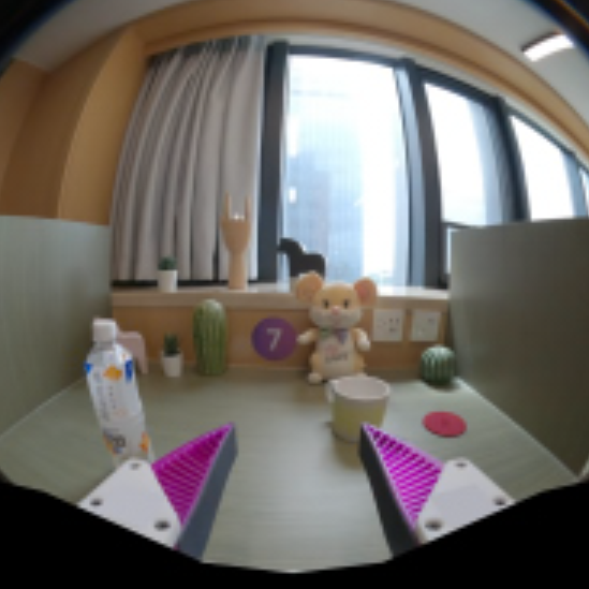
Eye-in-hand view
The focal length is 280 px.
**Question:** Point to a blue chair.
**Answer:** Blue chair not visible.

**Question:** Could you estimate how far the stuffed bear is from the camera?
**Answer:** 638 mm.

**Question:** Is point (474, 333) farther from the camera than the pale cup at (362, 407), or is it the other way around?
**Answer:** Point (474, 333).

**Question:** closest to cam between point (191, 265) and point (378, 91)?
**Answer:** Point (191, 265).

**Question:** Checking: how far is the purple round clock from my camera right now?
**Answer:** 730 mm.

